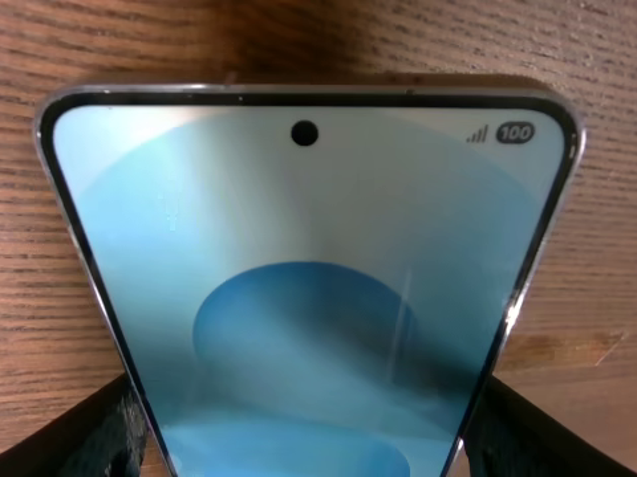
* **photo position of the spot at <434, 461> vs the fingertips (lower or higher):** lower
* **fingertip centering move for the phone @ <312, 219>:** 0.1 centimeters to the right, 4.8 centimeters up
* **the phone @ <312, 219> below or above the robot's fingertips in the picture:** above
